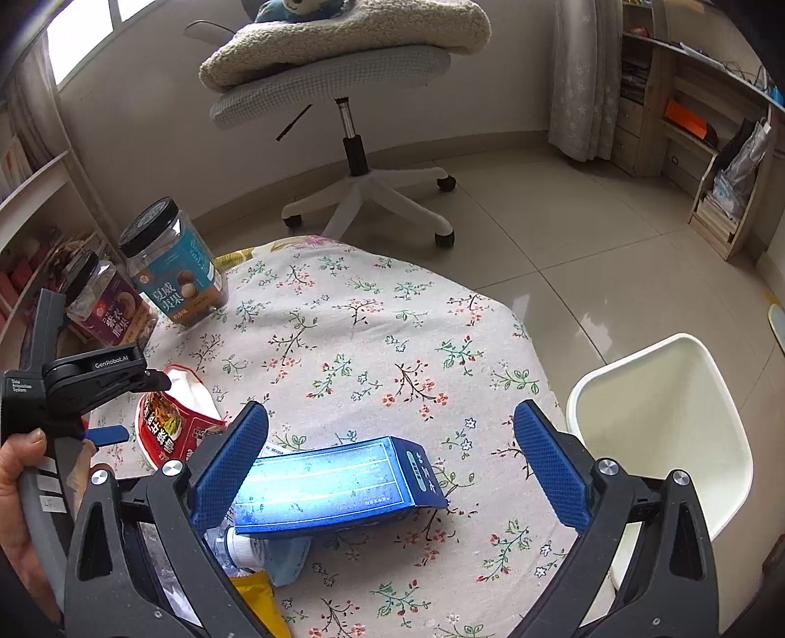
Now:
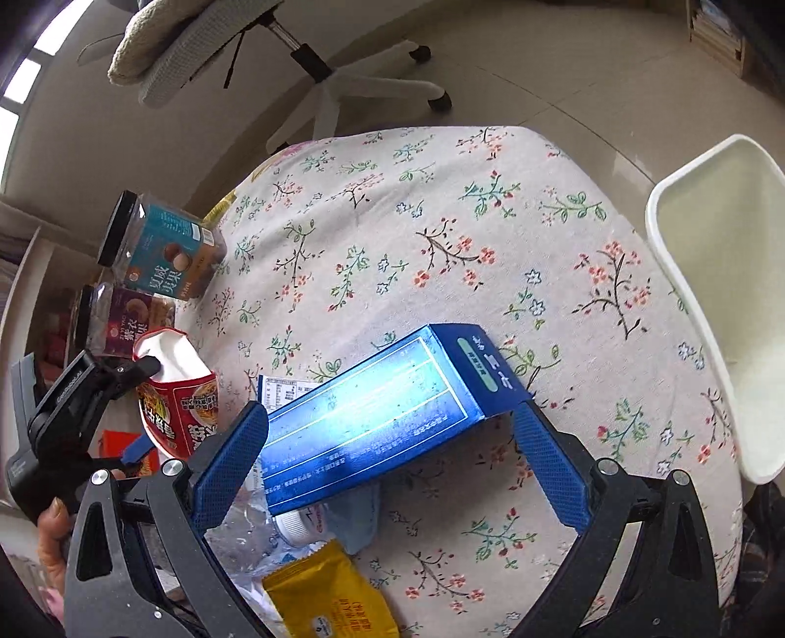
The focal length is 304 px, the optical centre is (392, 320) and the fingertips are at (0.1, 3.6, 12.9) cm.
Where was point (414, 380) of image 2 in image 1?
[372, 469]
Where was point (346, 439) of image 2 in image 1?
[310, 495]
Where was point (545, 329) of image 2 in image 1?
[468, 460]
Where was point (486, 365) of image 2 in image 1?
[422, 474]
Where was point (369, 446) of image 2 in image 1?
[330, 503]
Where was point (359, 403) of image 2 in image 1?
[326, 473]
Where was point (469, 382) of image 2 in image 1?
[409, 481]
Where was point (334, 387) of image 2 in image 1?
[311, 457]
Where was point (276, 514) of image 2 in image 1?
[236, 534]
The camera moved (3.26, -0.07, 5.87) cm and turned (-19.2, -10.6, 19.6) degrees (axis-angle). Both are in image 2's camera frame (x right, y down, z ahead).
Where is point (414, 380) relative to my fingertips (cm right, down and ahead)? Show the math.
Same point in image 1: (372, 469)
Lens distortion: small
Corrected for the turn = (372, 469) rotated by (19.2, 10.6, -19.6) degrees = (458, 349)
Parallax in x = 458 - 414 = 44 px
Pixels from centre = 458 - 392 = 66 px
Depth = (focal length * move right - pixels from centre * move ahead) / parallax = (304 * 3.26 - 66 * 5.87) / 44 = (991.04 - 387.42) / 44 = 603.62 / 44 = 13.7 cm
Right of the camera = (x - centre x) * depth / focal length = (414 - 392) * 13.7 / 304 = 1.0 cm
Down from the camera = (y - centre y) * depth / focal length = (380 - 320) * 13.7 / 304 = 2.7 cm
From the fingertips = (right, down, depth) - fingertips = (1.0, 2.7, 13.7) - (0.1, 3.6, 12.9) = (0.9, -0.9, 0.8) cm
Would the fingertips close on that exact spot? maybe
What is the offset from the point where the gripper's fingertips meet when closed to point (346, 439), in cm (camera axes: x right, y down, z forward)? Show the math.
Same point in image 1: (310, 495)
Lens distortion: significant, but it mostly cancels in the depth
Corrected for the turn = (310, 495) rotated by (19.2, 10.6, -19.6) degrees = (412, 383)
Parallax in x = 412 - 346 = 66 px
Pixels from centre = 412 - 392 = 20 px
Depth = (focal length * move right - pixels from centre * move ahead) / parallax = (304 * 3.26 - 20 * 5.87) / 66 = (991.04 - 117.4) / 66 = 873.64 / 66 = 13.2 cm
Right of the camera ~ -2.2 cm
Down from the camera ~ 5.5 cm
From the fingertips = (right, down, depth) - fingertips = (-2.2, 5.5, 13.2) - (0.1, 3.6, 12.9) = (-2.3, 1.9, 0.3) cm
Would the fingertips close on that exact spot? no
